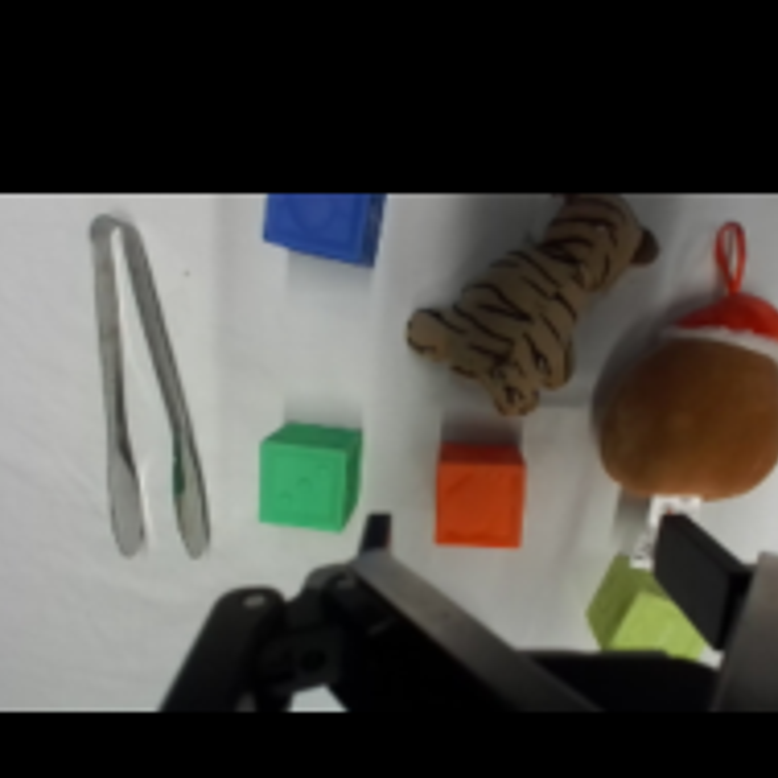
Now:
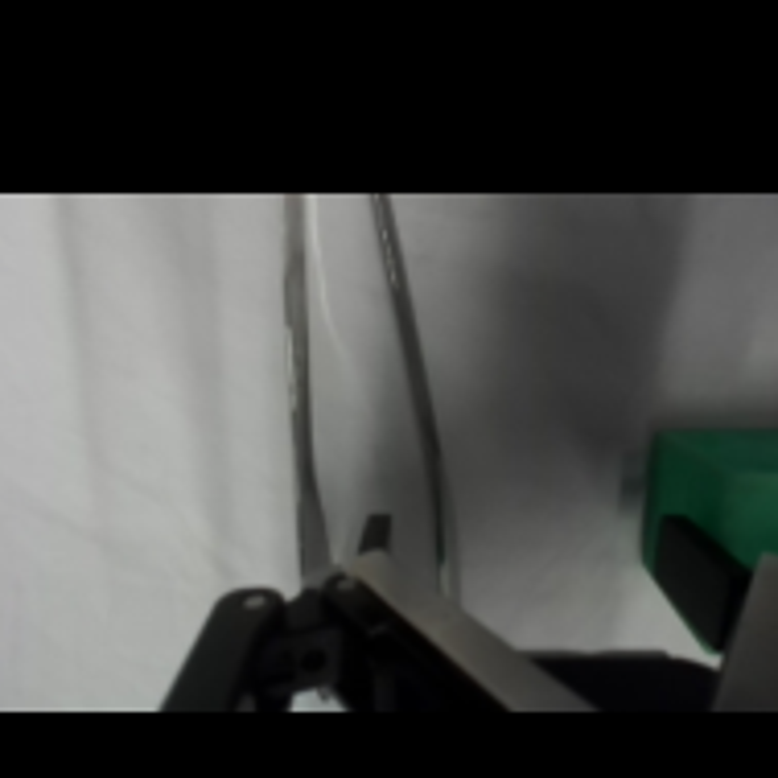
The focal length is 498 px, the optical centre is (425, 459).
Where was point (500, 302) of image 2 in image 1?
[216, 359]
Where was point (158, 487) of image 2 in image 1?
[45, 440]
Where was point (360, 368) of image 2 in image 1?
[149, 385]
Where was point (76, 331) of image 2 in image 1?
[1, 355]
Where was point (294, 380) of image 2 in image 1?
[116, 389]
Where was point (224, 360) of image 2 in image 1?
[79, 376]
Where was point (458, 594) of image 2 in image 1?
[206, 507]
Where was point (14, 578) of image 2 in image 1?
out of view
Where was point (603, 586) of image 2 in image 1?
hidden
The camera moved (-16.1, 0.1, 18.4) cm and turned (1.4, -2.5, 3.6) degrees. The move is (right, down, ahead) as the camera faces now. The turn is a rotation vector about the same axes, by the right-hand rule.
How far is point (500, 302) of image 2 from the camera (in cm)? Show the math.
Match in image 1: (216, 359)
Lens distortion: small
Without the rotation = (216, 359) rotated by (-1.4, 2.5, -3.6) degrees = (237, 386)
Disparity in x = 237 - 500 = -263 px
Pixels from centre = 237 - 425 = -188 px
Depth = (focal length · move right - pixels from centre · move ahead) / disparity = (498 · (-16.1) - (-188) · 18.4) / (-263) = (-8017.8 - (-3459.2)) / (-263) = -4558.6 / (-263) = 17.3 cm
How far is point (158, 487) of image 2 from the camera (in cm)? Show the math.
Match in image 1: (45, 440)
Lens distortion: small
Without the rotation = (45, 440) rotated by (-1.4, 2.5, -3.6) degrees = (78, 475)
Disparity in x = 78 - 158 = -80 px
Pixels from centre = 78 - 425 = -347 px
Depth = (focal length · move right - pixels from centre · move ahead) / disparity = (498 · (-16.1) - (-347) · 18.4) / (-80) = (-8017.8 - (-6384.8)) / (-80) = -1633 / (-80) = 20.4 cm
